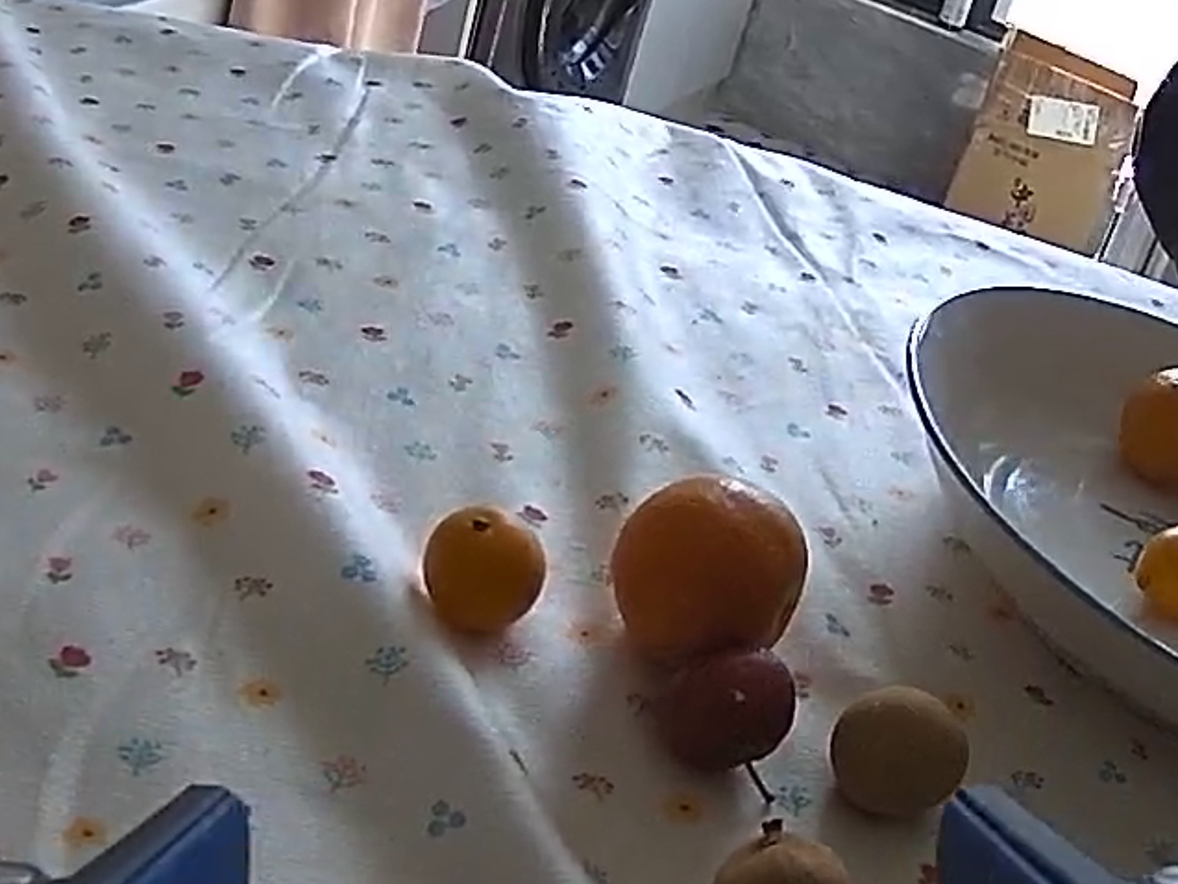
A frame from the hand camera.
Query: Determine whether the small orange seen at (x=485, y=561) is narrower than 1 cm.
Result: No.
